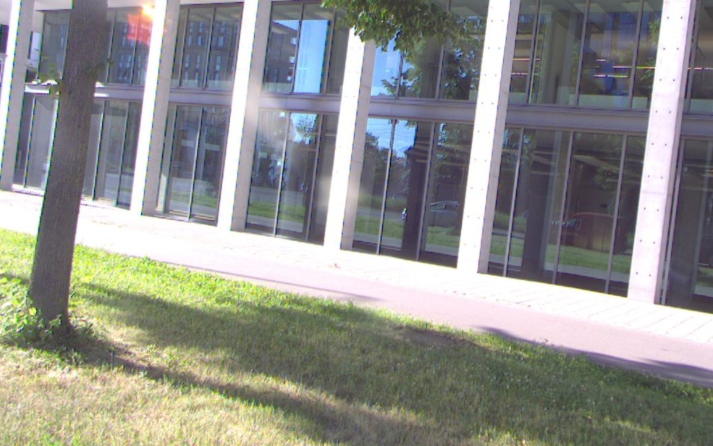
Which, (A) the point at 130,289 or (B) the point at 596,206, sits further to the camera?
(B) the point at 596,206

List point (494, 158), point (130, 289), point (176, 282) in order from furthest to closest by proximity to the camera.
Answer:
point (494, 158) → point (176, 282) → point (130, 289)

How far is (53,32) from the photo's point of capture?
3181 centimetres

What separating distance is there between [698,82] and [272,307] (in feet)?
39.8

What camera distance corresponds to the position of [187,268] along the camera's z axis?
481 inches

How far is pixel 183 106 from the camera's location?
79.1 feet

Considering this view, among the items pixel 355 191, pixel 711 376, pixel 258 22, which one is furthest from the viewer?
pixel 258 22

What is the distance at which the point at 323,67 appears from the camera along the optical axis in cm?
2253

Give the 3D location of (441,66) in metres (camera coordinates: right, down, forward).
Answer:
(2.23, -3.87, 18.24)

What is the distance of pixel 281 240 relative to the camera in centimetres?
1875

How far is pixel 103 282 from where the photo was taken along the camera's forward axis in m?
8.87

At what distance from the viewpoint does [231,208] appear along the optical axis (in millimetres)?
19752

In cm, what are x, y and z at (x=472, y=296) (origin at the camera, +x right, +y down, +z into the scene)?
(198, 120, 1203)

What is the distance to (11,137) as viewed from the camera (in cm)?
2666

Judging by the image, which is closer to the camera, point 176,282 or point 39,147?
point 176,282

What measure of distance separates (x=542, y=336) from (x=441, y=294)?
121 inches

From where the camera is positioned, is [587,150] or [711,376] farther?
[587,150]

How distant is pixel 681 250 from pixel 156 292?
1232cm

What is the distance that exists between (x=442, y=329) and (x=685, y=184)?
1012cm

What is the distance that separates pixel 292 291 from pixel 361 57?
324 inches

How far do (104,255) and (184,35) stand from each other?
16599 millimetres

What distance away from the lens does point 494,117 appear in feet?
49.7

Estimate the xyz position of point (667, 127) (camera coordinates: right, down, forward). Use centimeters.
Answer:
(589, -173, 1298)
